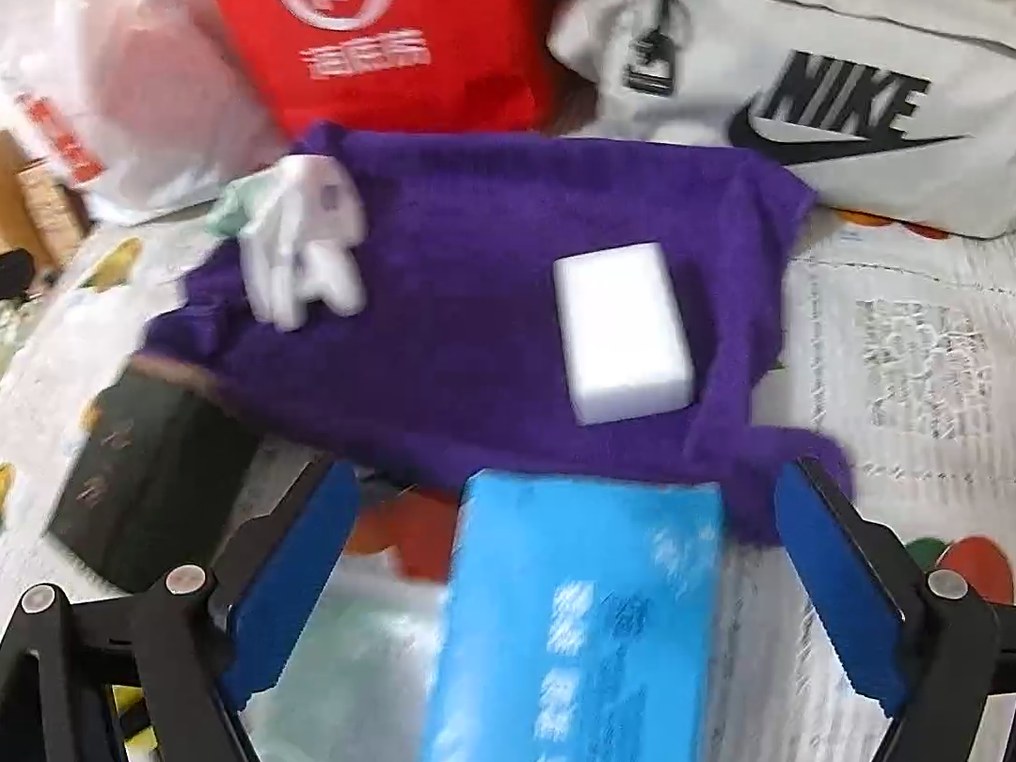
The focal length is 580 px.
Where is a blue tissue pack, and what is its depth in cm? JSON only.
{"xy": [567, 702], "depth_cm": 14.1}
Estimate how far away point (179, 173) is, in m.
0.39
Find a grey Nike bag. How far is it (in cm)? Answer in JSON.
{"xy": [912, 70], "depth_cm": 25.1}
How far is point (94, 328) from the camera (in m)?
0.37
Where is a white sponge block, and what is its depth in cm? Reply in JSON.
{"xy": [620, 320], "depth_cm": 25.8}
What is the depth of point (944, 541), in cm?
19.8
